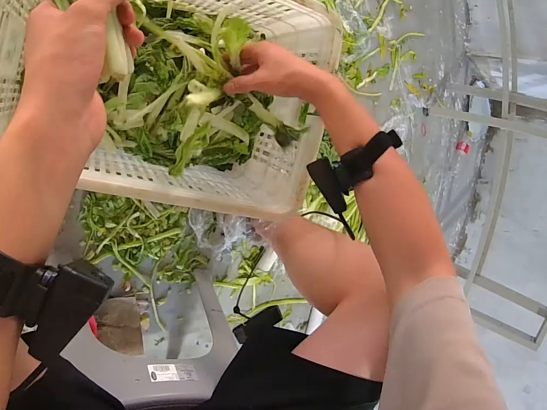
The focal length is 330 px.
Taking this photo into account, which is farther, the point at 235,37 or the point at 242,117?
the point at 242,117

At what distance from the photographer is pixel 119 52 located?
18.9 centimetres

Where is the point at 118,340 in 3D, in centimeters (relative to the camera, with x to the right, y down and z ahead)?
(-39.3, 37.7, 76.7)

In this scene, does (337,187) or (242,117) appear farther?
(242,117)

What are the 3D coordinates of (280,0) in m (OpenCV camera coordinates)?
(0.030, -0.312, 0.446)

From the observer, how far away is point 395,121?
3.487ft

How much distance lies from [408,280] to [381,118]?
831mm

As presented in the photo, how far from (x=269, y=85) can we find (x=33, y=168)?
1.033 feet

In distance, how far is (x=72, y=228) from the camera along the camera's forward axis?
642 millimetres

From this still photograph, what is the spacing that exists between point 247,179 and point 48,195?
1.792 ft

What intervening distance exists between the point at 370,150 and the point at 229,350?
453mm

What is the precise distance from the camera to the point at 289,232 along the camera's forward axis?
616mm

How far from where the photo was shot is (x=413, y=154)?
1.192 meters

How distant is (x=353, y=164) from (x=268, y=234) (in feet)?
1.189

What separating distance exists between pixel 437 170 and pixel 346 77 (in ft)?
2.299

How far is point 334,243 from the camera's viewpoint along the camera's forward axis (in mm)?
557

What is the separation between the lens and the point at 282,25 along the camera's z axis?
0.579 meters

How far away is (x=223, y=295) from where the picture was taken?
94.2cm

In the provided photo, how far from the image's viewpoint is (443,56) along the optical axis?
1.167 meters

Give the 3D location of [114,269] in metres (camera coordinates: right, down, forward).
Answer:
(-0.384, 0.166, 0.737)
